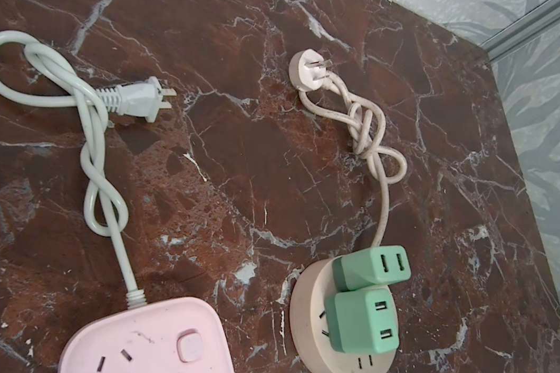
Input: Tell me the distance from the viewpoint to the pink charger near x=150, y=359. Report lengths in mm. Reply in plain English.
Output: From where the picture was taken, the pink charger near x=150, y=359 is about 209 millimetres away.
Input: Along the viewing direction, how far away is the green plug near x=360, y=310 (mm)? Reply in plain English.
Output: The estimated depth of the green plug near x=360, y=310 from the camera is 253 millimetres.
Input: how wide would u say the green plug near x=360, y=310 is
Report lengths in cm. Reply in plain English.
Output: From the image, the width of the green plug near x=360, y=310 is estimated at 5.0 centimetres.
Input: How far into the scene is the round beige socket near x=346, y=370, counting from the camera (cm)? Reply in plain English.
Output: The z-distance from the camera to the round beige socket near x=346, y=370 is 28.1 centimetres.
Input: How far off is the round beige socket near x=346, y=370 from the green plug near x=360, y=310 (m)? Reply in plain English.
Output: Going straight from the green plug near x=360, y=310 to the round beige socket near x=346, y=370 covers 0.058 metres.
